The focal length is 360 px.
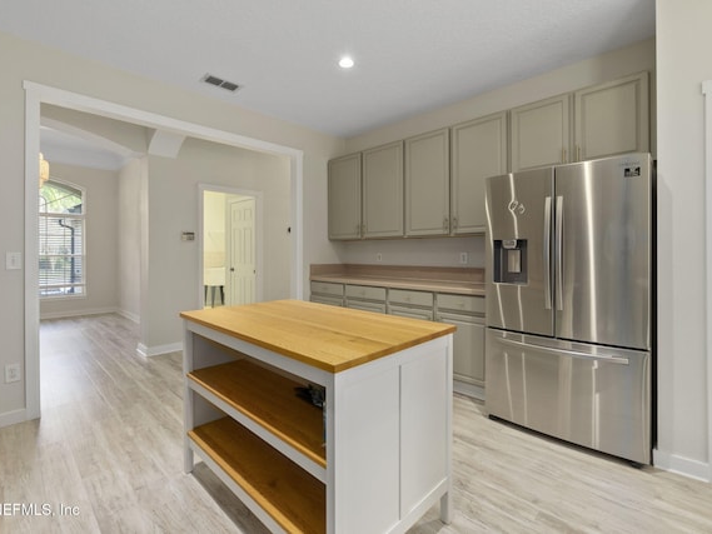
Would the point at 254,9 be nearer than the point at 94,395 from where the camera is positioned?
Yes

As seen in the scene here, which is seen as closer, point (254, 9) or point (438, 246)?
point (254, 9)

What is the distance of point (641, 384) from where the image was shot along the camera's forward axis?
83.1 inches

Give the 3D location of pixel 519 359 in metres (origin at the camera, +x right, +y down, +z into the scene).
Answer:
(1.11, 0.63, 2.54)

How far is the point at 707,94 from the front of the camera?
1.96 metres

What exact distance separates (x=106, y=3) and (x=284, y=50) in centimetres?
112

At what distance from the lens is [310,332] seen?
1.53 metres

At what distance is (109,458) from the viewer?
2081mm

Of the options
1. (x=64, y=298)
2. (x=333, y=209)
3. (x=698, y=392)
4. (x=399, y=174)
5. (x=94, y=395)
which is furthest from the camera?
(x=64, y=298)

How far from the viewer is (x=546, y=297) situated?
2.39 m

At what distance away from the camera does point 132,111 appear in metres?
2.94

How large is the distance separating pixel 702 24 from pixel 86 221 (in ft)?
27.6

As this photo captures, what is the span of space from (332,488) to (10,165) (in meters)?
2.95

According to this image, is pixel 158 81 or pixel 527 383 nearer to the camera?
pixel 527 383

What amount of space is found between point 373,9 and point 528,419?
2834 mm

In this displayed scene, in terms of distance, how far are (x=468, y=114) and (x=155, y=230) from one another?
145 inches

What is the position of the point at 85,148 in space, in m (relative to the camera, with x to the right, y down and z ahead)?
(-4.51, -1.98, 5.89)

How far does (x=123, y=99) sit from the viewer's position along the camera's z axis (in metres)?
2.90

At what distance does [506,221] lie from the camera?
2.59 m

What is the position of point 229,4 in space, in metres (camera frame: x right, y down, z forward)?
(-0.77, -1.59, 2.17)

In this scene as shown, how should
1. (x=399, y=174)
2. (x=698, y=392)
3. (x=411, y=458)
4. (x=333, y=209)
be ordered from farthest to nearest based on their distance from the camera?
(x=333, y=209), (x=399, y=174), (x=698, y=392), (x=411, y=458)

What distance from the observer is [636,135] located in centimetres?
251

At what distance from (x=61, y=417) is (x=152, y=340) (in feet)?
5.28
